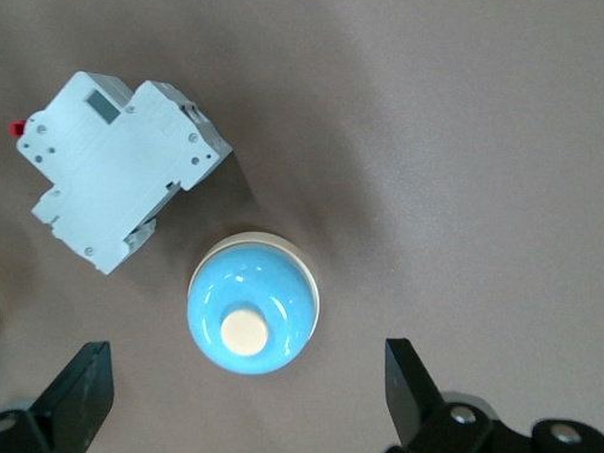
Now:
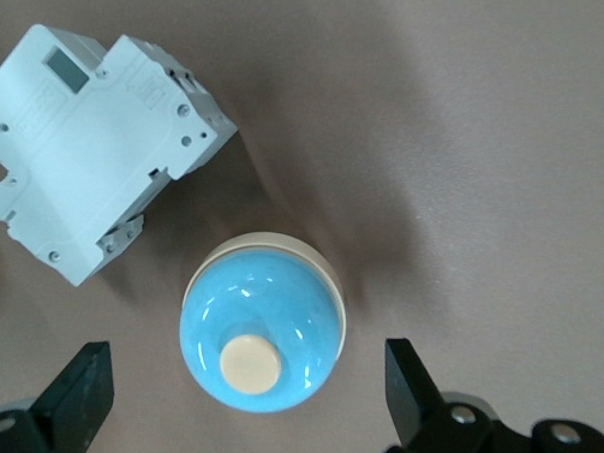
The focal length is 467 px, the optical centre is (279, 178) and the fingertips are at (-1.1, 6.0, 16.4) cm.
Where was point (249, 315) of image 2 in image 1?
[243, 296]
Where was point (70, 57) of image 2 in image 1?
[105, 96]
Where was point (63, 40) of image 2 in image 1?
[99, 83]
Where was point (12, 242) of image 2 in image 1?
[54, 239]
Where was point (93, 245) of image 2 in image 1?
[120, 242]
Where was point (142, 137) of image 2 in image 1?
[161, 158]
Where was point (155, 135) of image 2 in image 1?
[171, 156]
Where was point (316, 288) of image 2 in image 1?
[295, 275]
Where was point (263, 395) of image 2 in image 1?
[254, 359]
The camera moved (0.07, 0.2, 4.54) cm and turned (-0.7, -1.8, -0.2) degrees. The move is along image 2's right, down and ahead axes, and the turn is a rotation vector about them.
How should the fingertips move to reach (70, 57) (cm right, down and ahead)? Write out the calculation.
Match in image 1: (105, 96)
Lens distortion: small
With the camera's turn undone = (105, 96) rotated by (0.7, 1.8, 0.2) degrees = (121, 90)
Disparity in x = 121 - 70 = 51 px
Pixels from centre = 121 - 279 = -158 px
Depth = (focal length × move right - pixels from centre × move ahead) / disparity = (467 × 0.07 - (-158) × 4.54) / 51 = (32.69 - (-717.32)) / 51 = 750.01 / 51 = 14.7 cm
Right of the camera = (x - centre x) × depth / focal length = (70 - 279) × 14.7 / 467 = -6.6 cm
Down from the camera = (y - centre y) × depth / focal length = (57 - 178) × 14.7 / 467 = -3.8 cm
Offset = (right, down, depth) - fingertips = (-6.6, -3.8, 14.7) - (-1.1, 6.0, 16.4) = (-5.5, -9.8, -1.7) cm
Is that point where the fingertips would close? no
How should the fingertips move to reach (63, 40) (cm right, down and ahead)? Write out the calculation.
Match in image 1: (99, 83)
Lens distortion: small
With the camera's turn undone = (99, 83) rotated by (0.7, 1.8, 0.2) degrees = (116, 78)
Disparity in x = 116 - 63 = 53 px
Pixels from centre = 116 - 279 = -163 px
Depth = (focal length × move right - pixels from centre × move ahead) / disparity = (467 × 0.07 - (-163) × 4.54) / 53 = (32.69 - (-740.02)) / 53 = 772.71 / 53 = 14.6 cm
Right of the camera = (x - centre x) × depth / focal length = (63 - 279) × 14.6 / 467 = -6.8 cm
Down from the camera = (y - centre y) × depth / focal length = (40 - 178) × 14.6 / 467 = -4.3 cm
Offset = (right, down, depth) - fingertips = (-6.8, -4.3, 14.6) - (-1.1, 6.0, 16.4) = (-5.7, -10.3, -1.8) cm
Is that point where the fingertips would close? no
